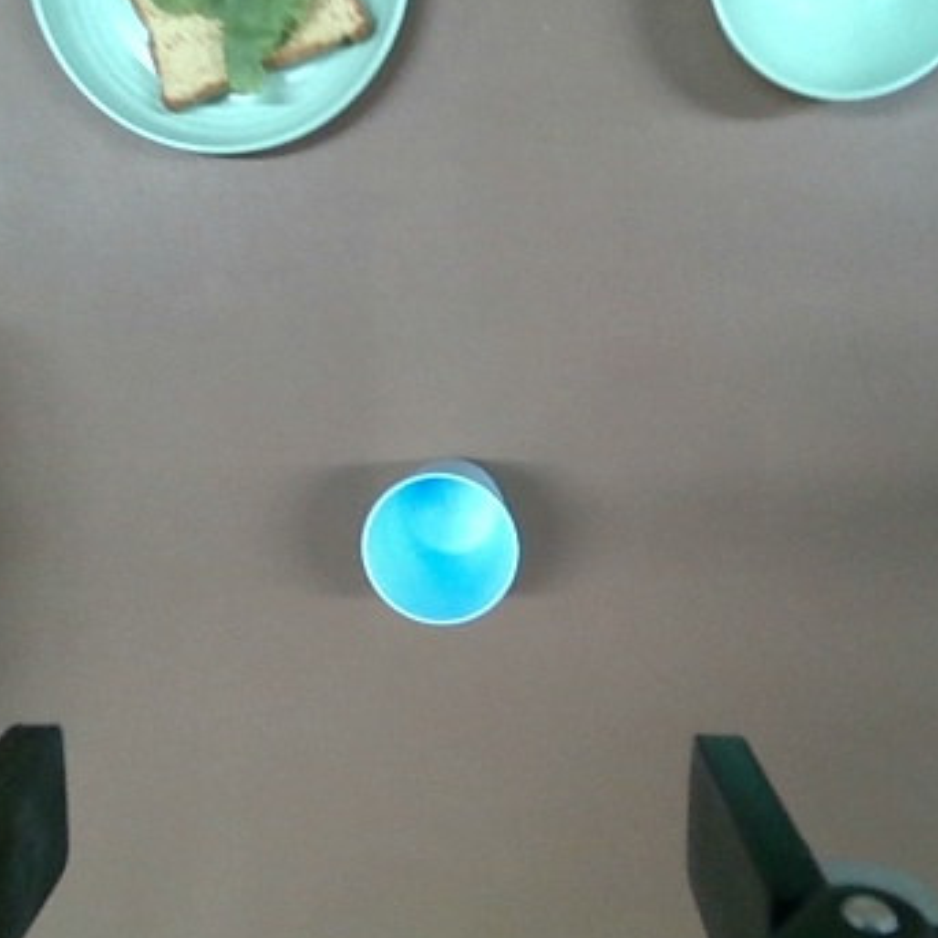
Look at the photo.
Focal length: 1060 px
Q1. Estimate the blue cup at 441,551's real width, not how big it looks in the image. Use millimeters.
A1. About 85 millimeters.

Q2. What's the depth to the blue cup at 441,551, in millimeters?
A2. Around 590 millimeters.

